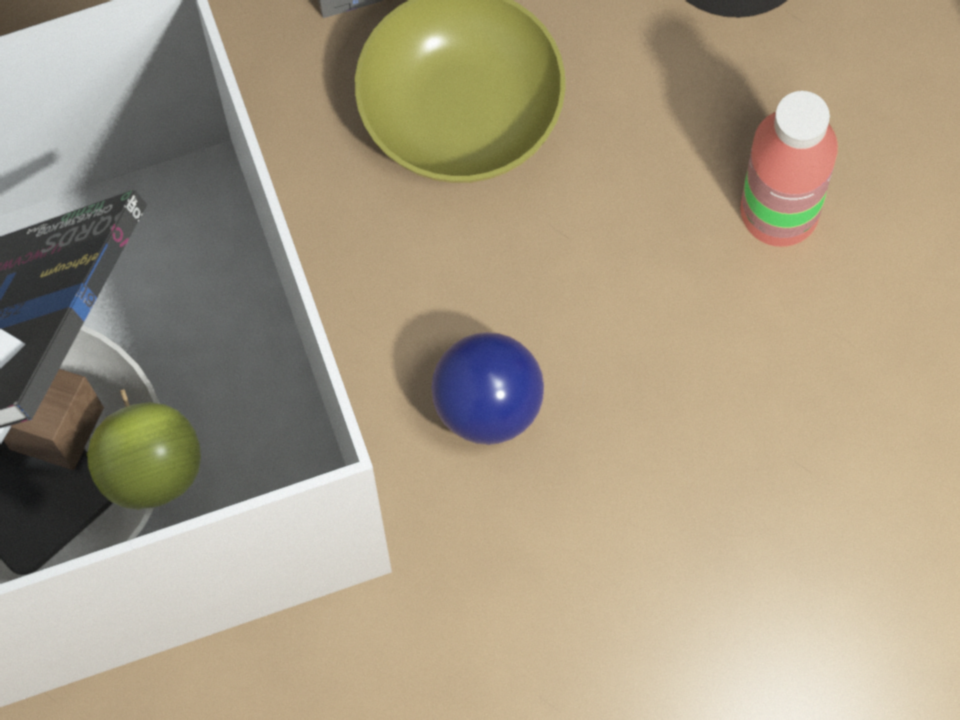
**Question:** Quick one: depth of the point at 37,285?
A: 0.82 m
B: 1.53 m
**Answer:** B: 1.53 m

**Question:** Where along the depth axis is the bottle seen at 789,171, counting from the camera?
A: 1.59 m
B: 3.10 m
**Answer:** A: 1.59 m

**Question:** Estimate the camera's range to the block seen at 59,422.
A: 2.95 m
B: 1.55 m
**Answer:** B: 1.55 m

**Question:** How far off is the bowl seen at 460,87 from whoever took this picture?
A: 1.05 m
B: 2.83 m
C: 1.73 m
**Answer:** C: 1.73 m

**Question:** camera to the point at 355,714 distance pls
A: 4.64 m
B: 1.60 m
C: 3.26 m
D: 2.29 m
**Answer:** B: 1.60 m

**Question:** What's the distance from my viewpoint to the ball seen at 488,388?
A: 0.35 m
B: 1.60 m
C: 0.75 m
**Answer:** B: 1.60 m

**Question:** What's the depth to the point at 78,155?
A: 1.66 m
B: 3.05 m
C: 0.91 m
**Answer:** A: 1.66 m

